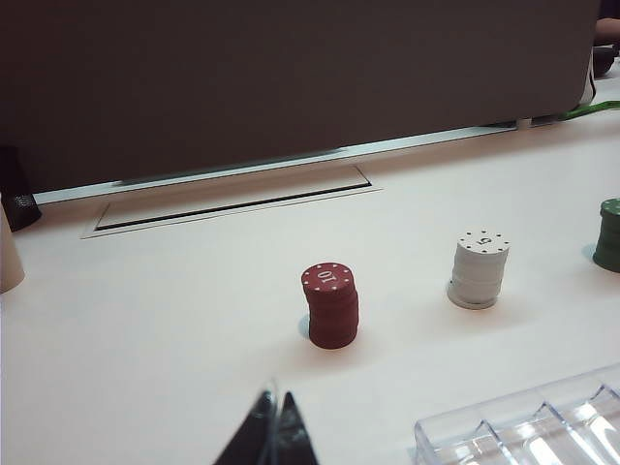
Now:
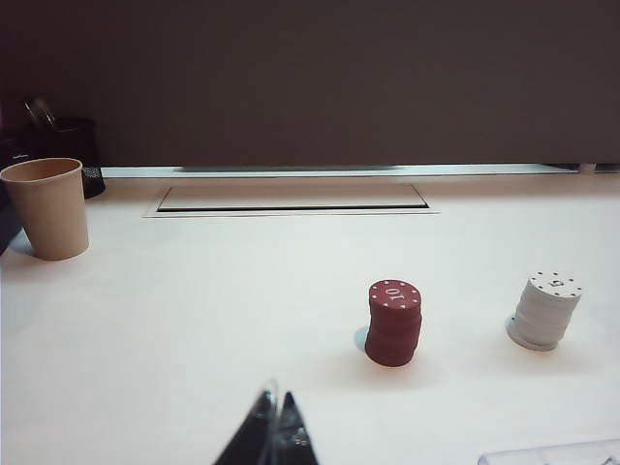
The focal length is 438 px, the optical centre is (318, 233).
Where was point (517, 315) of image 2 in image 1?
[454, 277]
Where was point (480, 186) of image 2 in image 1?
[420, 157]
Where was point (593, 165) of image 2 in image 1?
[529, 119]
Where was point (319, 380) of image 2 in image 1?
[264, 374]
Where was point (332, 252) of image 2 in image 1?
[276, 244]
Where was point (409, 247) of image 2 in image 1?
[352, 227]
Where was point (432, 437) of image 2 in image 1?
[376, 411]
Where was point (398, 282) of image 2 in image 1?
[331, 264]
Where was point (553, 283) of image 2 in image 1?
[481, 241]
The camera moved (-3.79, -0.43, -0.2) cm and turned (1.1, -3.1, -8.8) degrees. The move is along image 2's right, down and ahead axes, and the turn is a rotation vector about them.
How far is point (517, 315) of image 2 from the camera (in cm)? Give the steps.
Match in image 1: (454, 277)
Lens distortion: small
Without the rotation = (454, 277) rotated by (-1.1, 3.1, 8.8) degrees = (472, 309)
Shift in x = 472 - 517 = -45 px
Pixels from centre = 472 - 318 = 154 px
Depth = (focal length × move right - pixels from centre × move ahead) / shift = (438 × (-3.79) - 154 × (-0.2)) / (-45) = (-1660.02 - (-30.8)) / (-45) = -1629.22 / (-45) = 36.2 cm
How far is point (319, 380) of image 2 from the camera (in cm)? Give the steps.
Match in image 1: (264, 374)
Lens distortion: small
Without the rotation = (264, 374) rotated by (-1.1, 3.1, 8.8) degrees = (266, 374)
Shift in x = 266 - 319 = -53 px
Pixels from centre = 266 - 318 = -52 px
Depth = (focal length × move right - pixels from centre × move ahead) / shift = (438 × (-3.79) - (-52) × (-0.2)) / (-53) = (-1660.02 - 10.4) / (-53) = -1670.42 / (-53) = 31.5 cm
